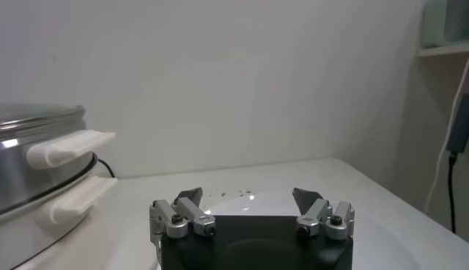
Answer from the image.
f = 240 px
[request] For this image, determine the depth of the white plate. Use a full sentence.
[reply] The z-distance from the camera to the white plate is 0.334 m.
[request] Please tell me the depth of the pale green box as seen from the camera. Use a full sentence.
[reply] The estimated depth of the pale green box from the camera is 0.617 m.
